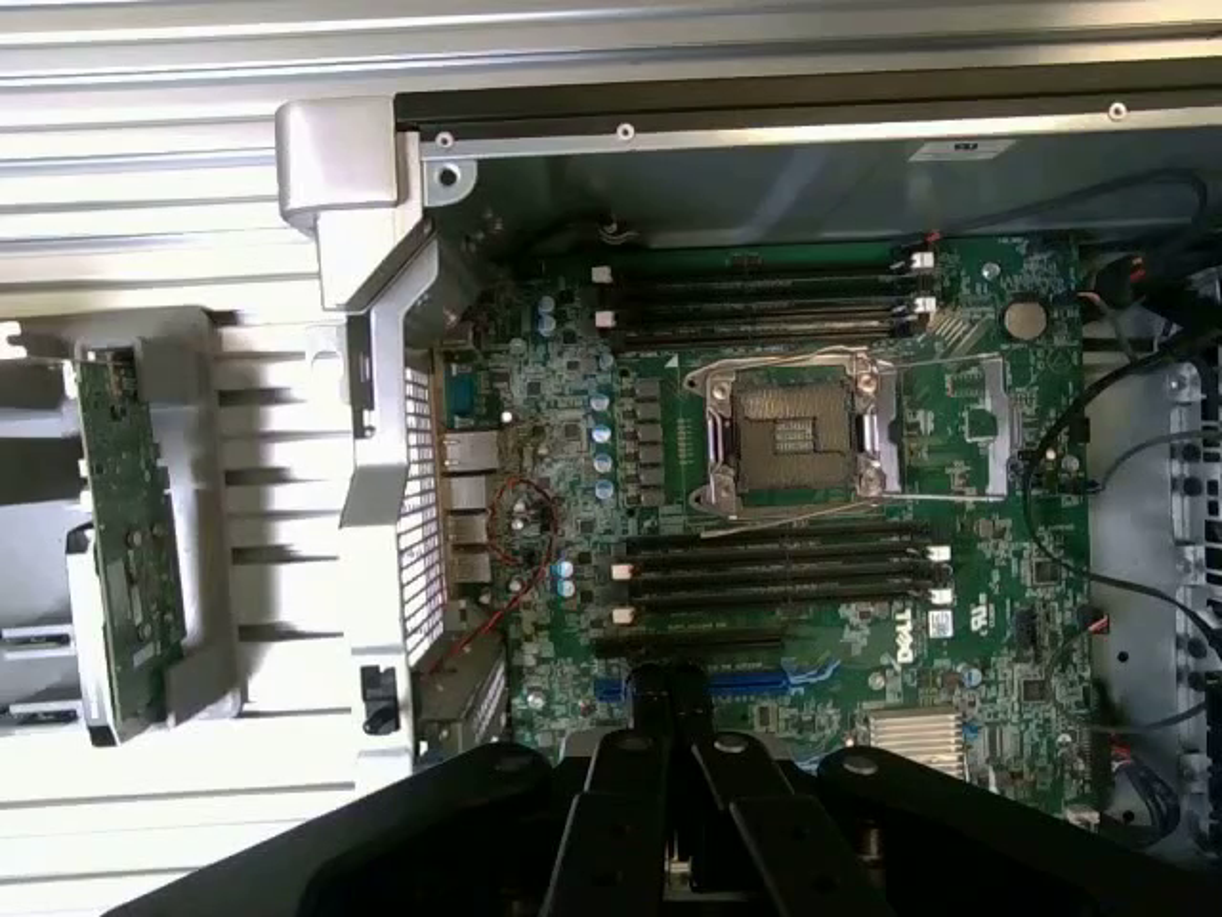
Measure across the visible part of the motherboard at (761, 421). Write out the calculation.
Real size ≈ 23.3 cm
Edge pixels: (756, 250), (772, 735)
Apparent size = √((772 − 756)² + (735 − 250)²) = 485 px
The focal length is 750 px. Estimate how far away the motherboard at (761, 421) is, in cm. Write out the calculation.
Depth = focal length × real size / apparent size = 750 × 23.3 / 485 = 36.0 cm
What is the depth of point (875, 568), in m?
0.358
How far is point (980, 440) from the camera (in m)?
0.359
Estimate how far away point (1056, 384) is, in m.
0.356
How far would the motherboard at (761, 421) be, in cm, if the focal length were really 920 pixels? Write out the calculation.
Depth = focal length × real size / apparent size = 920 × 23.3 / 485 = 44.2 cm
